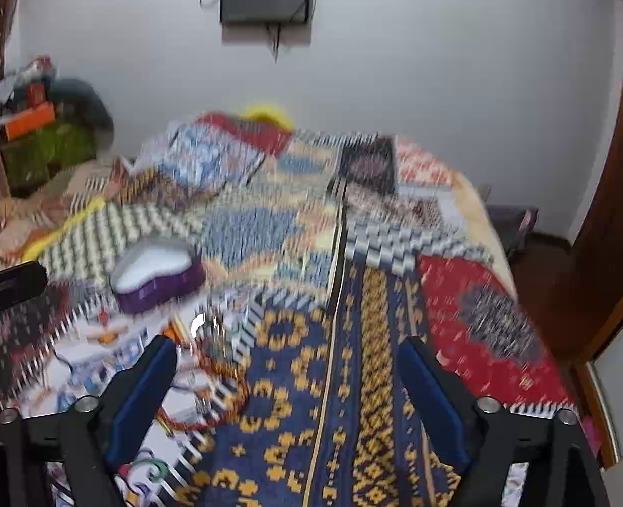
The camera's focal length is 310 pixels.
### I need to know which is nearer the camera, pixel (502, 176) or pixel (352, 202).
Pixel (352, 202)

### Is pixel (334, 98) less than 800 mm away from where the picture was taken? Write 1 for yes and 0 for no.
0

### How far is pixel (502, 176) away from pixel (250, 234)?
Approximately 1647 mm

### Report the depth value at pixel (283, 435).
Approximately 151 mm

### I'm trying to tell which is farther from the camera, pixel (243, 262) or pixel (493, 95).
Pixel (493, 95)

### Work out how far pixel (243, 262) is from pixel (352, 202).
Approximately 234 mm

